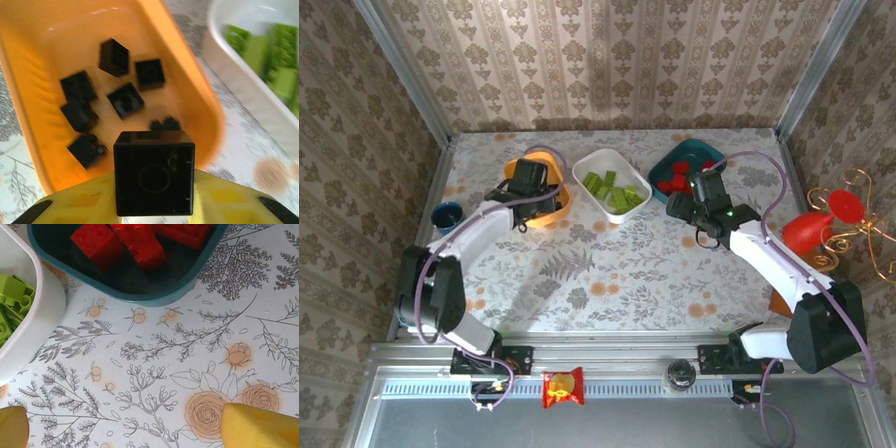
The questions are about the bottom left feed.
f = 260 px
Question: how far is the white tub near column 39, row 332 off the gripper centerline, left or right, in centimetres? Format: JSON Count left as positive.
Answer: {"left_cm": 7.5}

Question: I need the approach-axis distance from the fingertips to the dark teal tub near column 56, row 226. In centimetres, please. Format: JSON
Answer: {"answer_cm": 20.1}

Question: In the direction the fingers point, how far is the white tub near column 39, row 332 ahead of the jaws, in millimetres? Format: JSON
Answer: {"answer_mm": 141}

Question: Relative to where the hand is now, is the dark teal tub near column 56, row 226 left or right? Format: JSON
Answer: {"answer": "left"}

